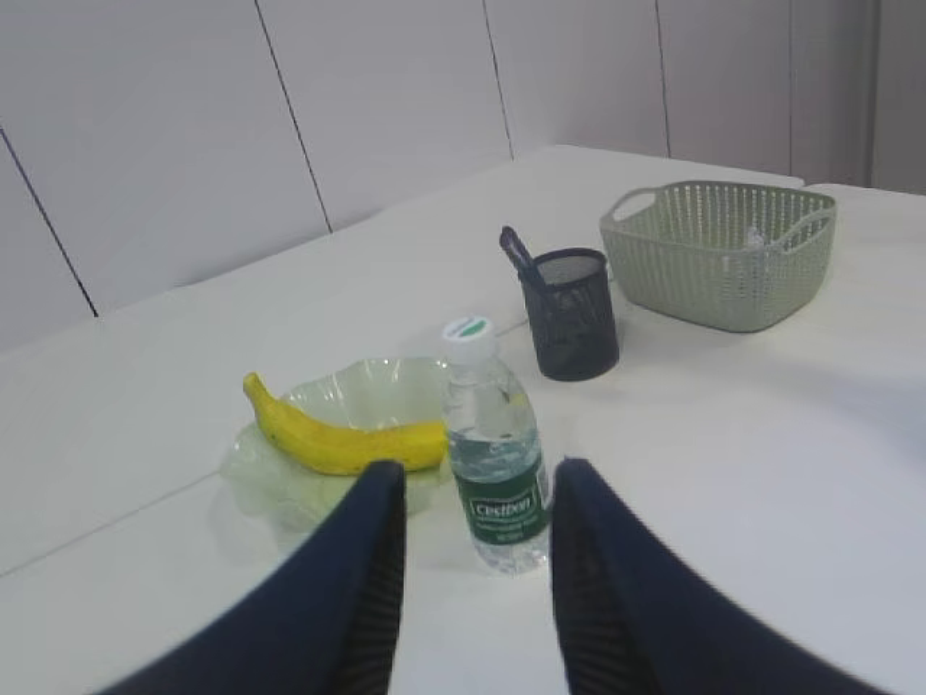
- Looking at this photo, is the bottle or the banana farther from where the picture was taken?
- The banana
- How far into the scene is the pale green plate, counting from the camera, in centimetres? No need to be exact.
- 67 cm
- would the bottle be more than 10 cm across
- No
- Let me check the distance from the pale green plate at x=374, y=394 to the bottle at x=497, y=459. Report lengths in centimetres. No need to be exact.
- 26 cm
